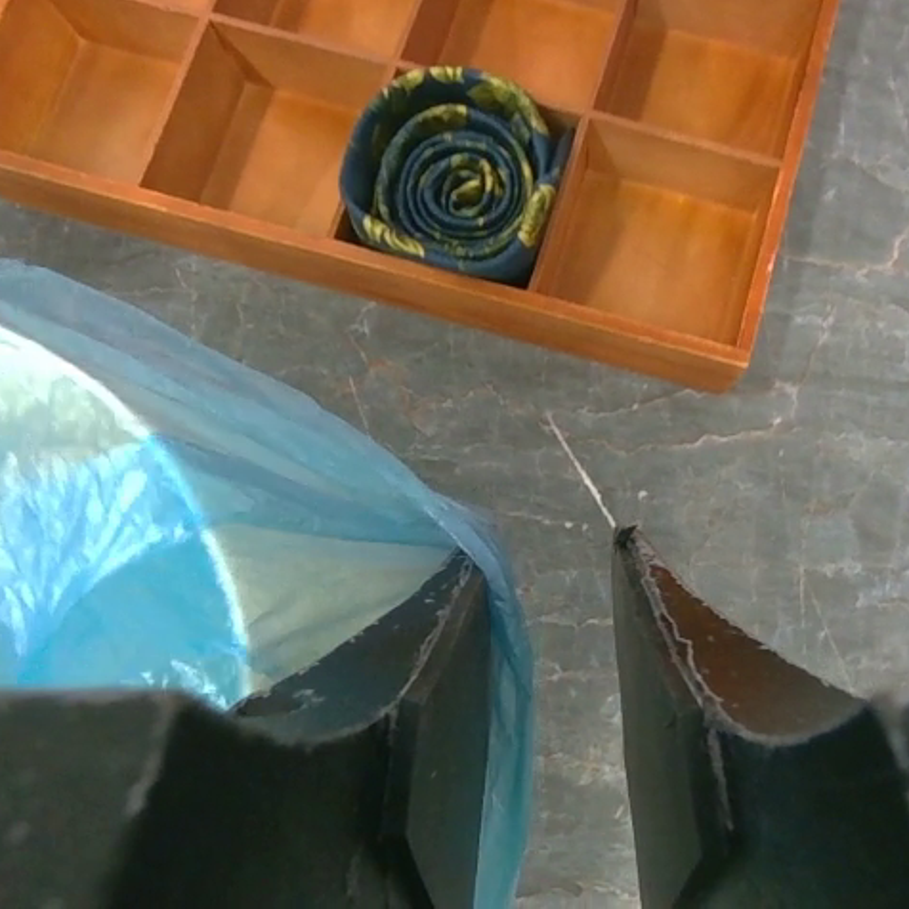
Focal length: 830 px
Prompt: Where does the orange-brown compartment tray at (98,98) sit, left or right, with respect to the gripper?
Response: Left!

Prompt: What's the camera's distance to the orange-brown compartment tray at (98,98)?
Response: Maybe 38.3 cm.

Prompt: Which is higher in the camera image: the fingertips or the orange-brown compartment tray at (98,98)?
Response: The orange-brown compartment tray at (98,98) is higher in the camera image.

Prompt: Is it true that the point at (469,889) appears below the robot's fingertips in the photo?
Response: Yes.

